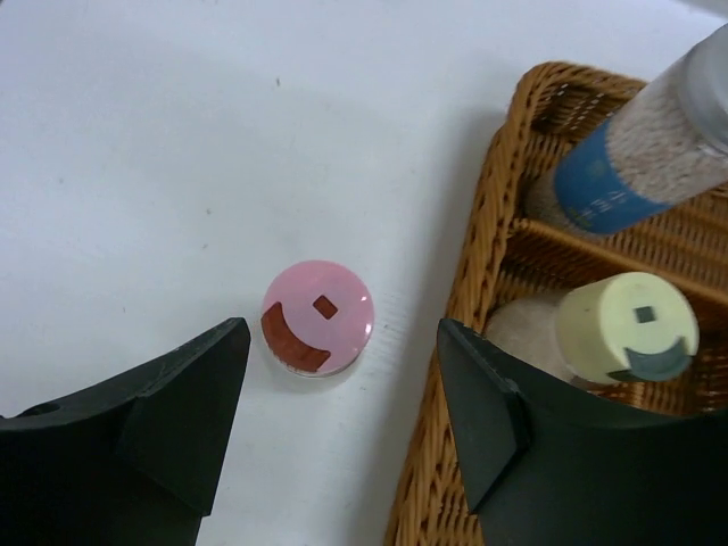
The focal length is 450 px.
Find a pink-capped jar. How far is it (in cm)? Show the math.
Location: (316, 316)
Opposite edges: (312, 375), (322, 261)
Apparent span = √((322 − 312)² + (375 − 261)²) = 114 px
Actual span ≈ 4.7 cm
Distance from the camera = focal length × actual span ÷ apparent span = 450 × 4.7 ÷ 114 = 18.6 cm
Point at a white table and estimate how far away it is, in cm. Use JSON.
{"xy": [137, 137], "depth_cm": 30.4}
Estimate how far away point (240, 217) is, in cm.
29.9
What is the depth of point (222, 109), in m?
0.317
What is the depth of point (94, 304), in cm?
27.4
